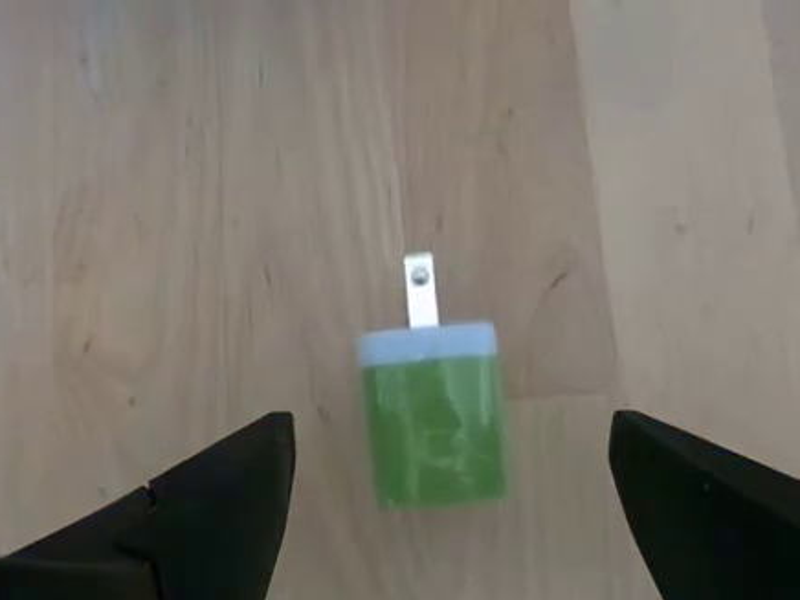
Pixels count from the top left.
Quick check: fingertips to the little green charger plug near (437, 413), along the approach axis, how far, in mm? 7 mm from the fingertips.
